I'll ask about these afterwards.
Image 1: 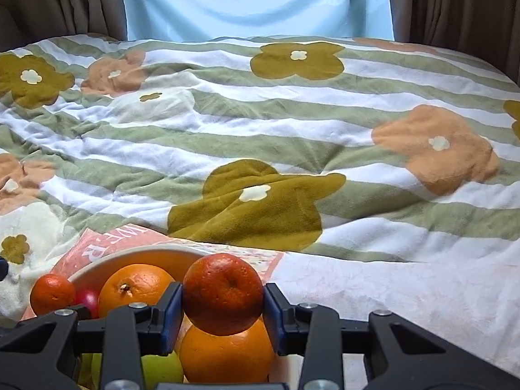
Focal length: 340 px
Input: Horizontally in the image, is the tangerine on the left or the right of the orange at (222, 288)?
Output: left
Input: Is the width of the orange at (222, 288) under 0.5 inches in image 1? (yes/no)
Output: no
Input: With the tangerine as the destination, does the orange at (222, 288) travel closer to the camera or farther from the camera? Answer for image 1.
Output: farther
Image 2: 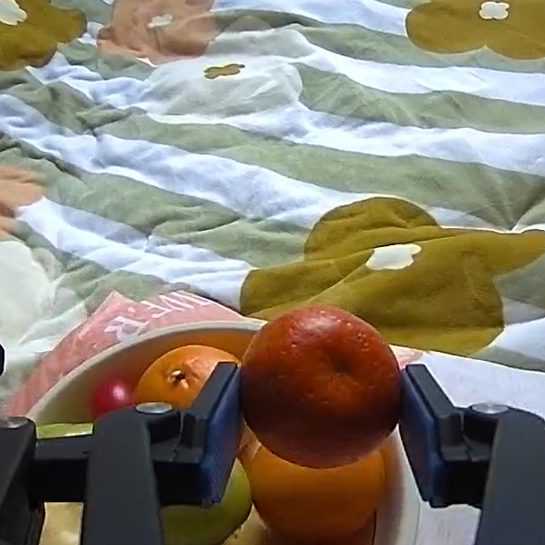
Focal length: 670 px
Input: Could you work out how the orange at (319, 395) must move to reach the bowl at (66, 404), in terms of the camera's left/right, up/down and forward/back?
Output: 5.1 inches to the left / 2.4 inches down / 7.8 inches forward
